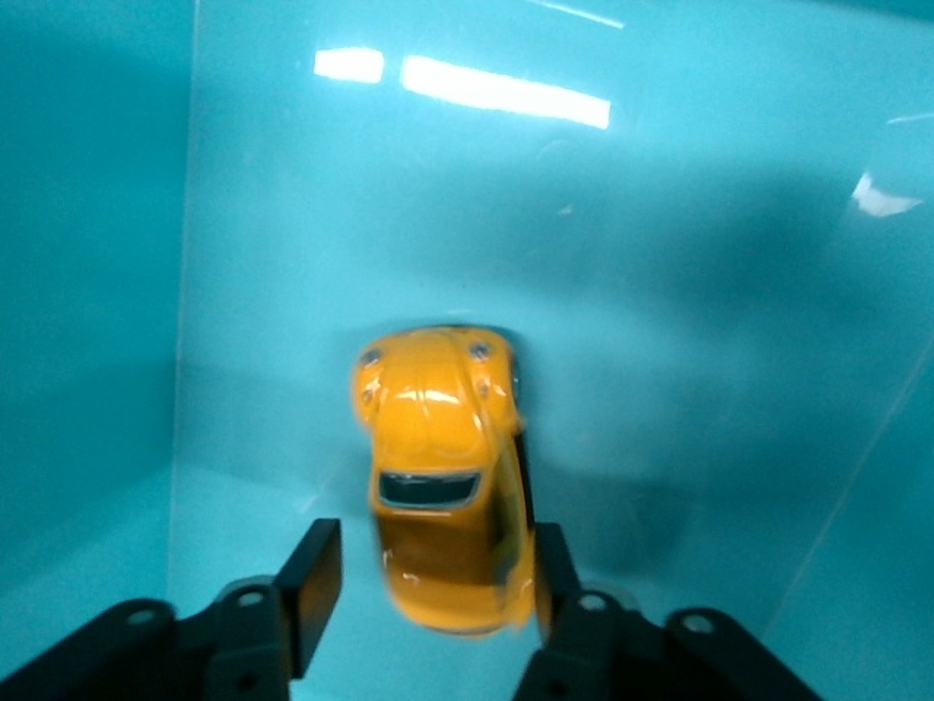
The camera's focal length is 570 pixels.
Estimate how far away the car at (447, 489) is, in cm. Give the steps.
Real span ≈ 8.7 cm
Edges: (427, 329), (466, 634)
Span in the image = √((466 − 427)² + (634 − 329)²) = 307 px
Distance = focal length × real span / span in the image = 570 × 8.7 / 307 = 16.2 cm
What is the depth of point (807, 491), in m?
0.169
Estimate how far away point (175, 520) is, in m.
0.212
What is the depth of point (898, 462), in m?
0.153
